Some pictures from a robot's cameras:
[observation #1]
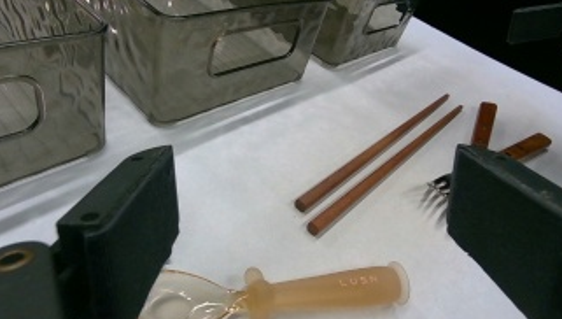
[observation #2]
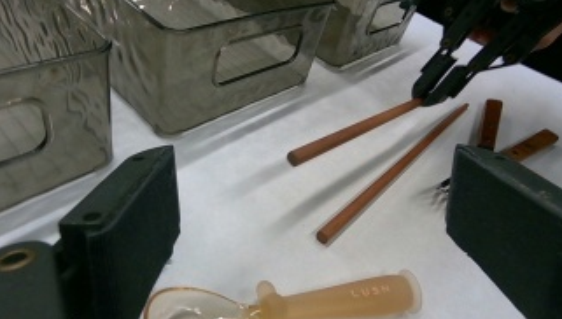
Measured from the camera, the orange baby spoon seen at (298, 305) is 17.7 cm away.
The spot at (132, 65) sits 23.1 cm from the camera.
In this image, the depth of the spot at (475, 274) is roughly 22.6 cm.
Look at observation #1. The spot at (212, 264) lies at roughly 18.7 cm from the camera.
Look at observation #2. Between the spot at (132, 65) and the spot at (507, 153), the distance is 29.4 cm.
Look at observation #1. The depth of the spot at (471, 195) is 8.6 cm.
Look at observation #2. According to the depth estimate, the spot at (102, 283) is 6.6 cm from the camera.
